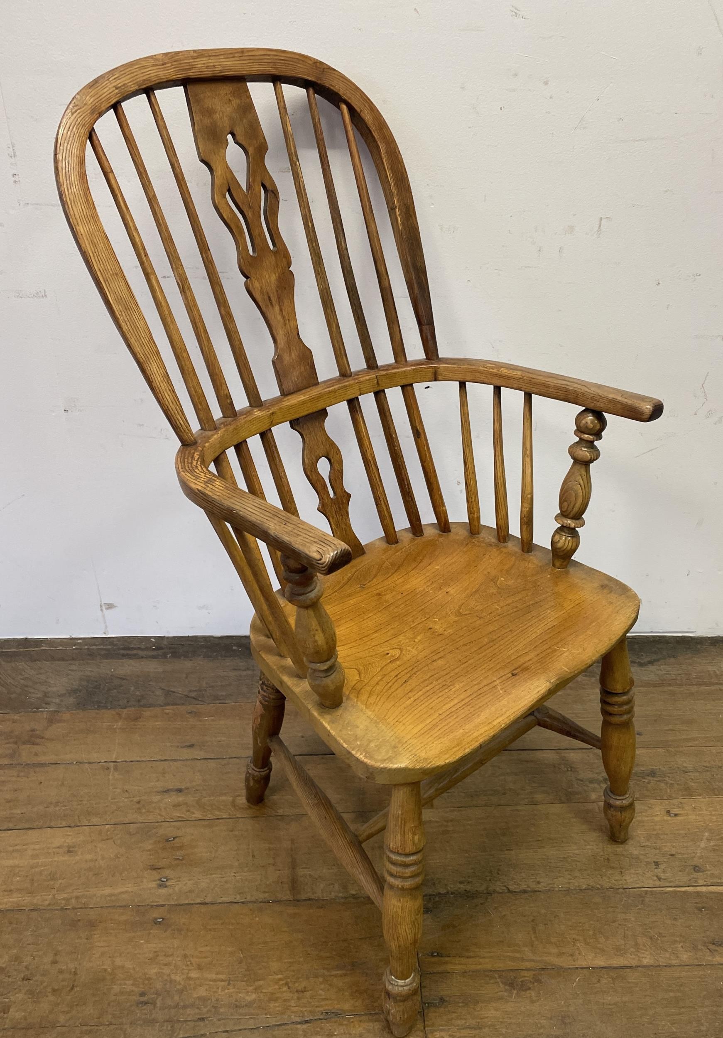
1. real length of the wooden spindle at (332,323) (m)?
0.63 metres.
